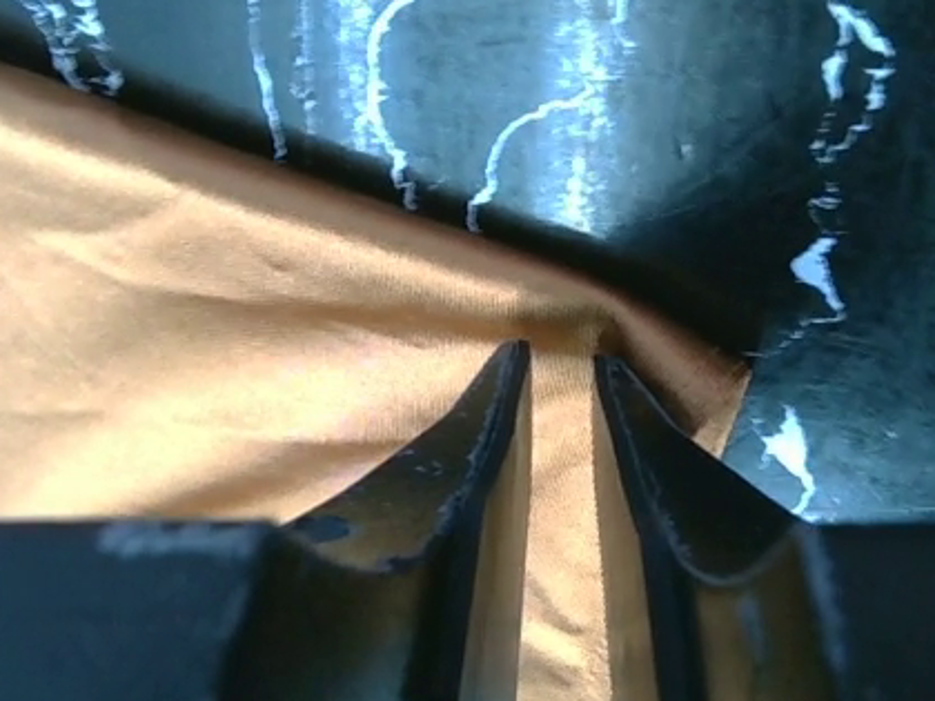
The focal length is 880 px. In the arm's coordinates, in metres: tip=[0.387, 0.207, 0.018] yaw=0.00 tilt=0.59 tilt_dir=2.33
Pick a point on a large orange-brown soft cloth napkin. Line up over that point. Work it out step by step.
Large orange-brown soft cloth napkin: at (112, 314)
Spot straight below the gripper: (561, 361)
Offset right in the image ≈ -0.116 m
Offset up in the image ≈ -0.017 m, ignoring height (the point only appears above the landing spot because of the viewpoint)
Image right, in the arm's axes = (cos(yaw), sin(yaw)) = (cos(0.00), sin(0.00)) = (1.000, 0.000)
Image up, in the arm's axes = (-sin(yaw), cos(yaw)) = (0.000, 1.000)
Move = offset right * image right + offset up * image up = -0.116 * (1.000, 0.000) + (-0.017) * (0.000, 1.000) = (-0.116, -0.017) m
Target = tip + move = (0.387, 0.207) + (-0.116, -0.017) = (0.271, 0.190) m
Distance to move = sqrt((-0.116)^2 + (-0.017)^2) = 0.117 m
Lined up before moving (within 0.02 m)? 0.117 >= 0.02, so no
